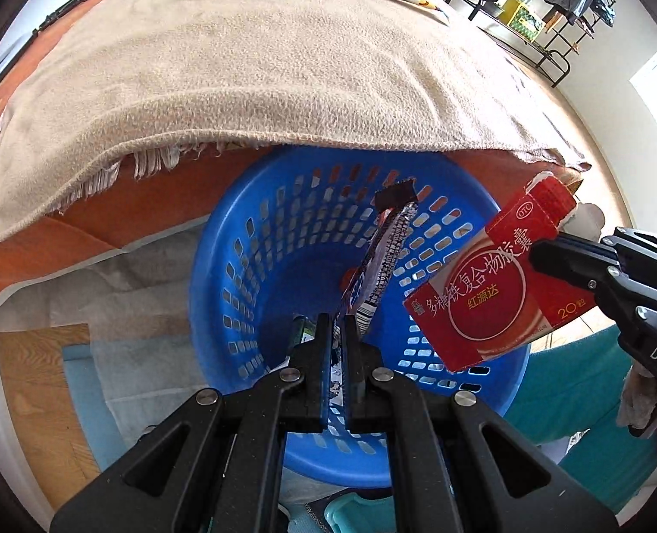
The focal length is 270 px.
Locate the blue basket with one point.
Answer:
(230, 293)

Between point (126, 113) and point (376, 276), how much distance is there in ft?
0.419

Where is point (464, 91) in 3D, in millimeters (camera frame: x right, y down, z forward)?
(99, -127, 144)

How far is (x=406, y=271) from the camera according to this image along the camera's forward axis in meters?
0.328

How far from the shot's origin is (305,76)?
0.354 ft

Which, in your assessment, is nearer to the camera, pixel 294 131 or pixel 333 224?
pixel 294 131

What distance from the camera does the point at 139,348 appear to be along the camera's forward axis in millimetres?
301

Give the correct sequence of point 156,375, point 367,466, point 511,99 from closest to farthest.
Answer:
point 367,466, point 511,99, point 156,375

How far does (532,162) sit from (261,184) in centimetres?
21.3

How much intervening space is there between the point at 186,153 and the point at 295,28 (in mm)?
120

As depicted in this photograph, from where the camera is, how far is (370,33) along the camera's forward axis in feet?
0.455

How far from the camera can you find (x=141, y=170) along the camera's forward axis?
86 millimetres

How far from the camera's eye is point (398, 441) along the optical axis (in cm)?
5.3

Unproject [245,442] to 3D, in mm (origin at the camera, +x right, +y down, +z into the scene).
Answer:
(-20, 42, 51)

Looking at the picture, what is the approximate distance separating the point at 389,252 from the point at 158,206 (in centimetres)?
17.7

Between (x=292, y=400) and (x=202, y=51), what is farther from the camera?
(x=202, y=51)

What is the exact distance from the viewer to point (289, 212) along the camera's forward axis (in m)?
0.230

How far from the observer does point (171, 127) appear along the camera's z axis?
8.3cm
